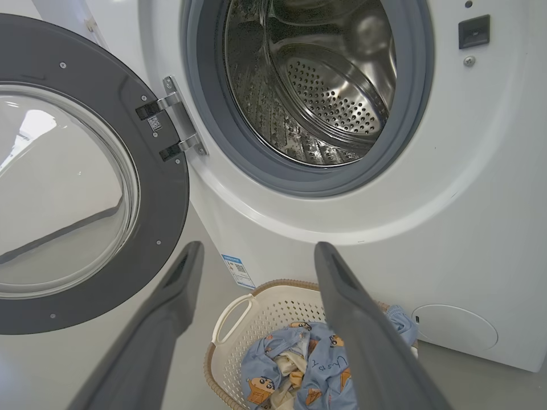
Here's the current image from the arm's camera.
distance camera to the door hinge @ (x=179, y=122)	43.0 cm
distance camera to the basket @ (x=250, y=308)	48.1 cm
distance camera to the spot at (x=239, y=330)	46.2 cm
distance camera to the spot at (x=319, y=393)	38.8 cm
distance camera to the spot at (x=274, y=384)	42.4 cm
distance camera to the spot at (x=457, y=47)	23.1 cm
